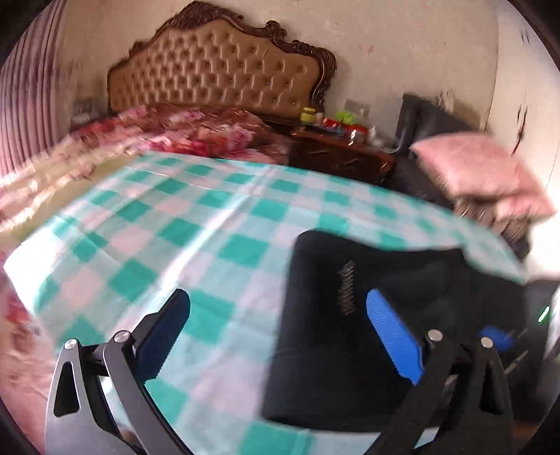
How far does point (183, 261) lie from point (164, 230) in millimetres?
79

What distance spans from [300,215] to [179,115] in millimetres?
1159

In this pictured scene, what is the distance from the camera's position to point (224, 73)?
1.173 m

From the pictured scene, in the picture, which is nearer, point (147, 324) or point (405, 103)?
point (147, 324)

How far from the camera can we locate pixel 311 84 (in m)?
1.130

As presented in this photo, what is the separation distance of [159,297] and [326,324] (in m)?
0.184

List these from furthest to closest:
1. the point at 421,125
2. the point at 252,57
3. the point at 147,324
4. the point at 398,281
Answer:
the point at 252,57 → the point at 421,125 → the point at 398,281 → the point at 147,324

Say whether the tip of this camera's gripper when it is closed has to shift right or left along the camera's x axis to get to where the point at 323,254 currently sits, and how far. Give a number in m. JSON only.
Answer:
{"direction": "right", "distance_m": 0.049}

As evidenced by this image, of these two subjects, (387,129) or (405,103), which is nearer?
(405,103)

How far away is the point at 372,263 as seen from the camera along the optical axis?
0.239 meters

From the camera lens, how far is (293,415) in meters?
0.098

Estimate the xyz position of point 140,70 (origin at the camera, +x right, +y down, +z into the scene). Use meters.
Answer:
(-1.206, -1.379, 1.173)

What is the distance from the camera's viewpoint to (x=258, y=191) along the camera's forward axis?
432mm

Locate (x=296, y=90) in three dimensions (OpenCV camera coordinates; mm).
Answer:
(108, -894, 1169)

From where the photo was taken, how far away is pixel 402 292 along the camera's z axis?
222 millimetres

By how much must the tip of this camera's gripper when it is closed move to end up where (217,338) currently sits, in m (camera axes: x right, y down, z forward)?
(-0.060, 0.072, 0.056)

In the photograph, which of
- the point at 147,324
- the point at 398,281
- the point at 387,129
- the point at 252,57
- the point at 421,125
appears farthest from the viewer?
the point at 387,129

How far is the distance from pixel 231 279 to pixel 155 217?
189 mm

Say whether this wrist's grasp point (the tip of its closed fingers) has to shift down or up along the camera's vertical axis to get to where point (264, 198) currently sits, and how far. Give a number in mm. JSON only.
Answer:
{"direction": "up", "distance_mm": 96}

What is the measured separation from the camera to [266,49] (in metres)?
1.031

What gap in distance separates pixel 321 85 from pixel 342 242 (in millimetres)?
1307

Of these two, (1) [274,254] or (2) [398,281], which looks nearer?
(2) [398,281]

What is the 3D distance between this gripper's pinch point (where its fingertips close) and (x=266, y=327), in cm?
9.9

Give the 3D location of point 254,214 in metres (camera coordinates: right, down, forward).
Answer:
(-0.043, -0.027, 0.365)

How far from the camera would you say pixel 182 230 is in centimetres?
31.1

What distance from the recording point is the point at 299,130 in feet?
3.466

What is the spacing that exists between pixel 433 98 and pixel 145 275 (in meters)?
1.720
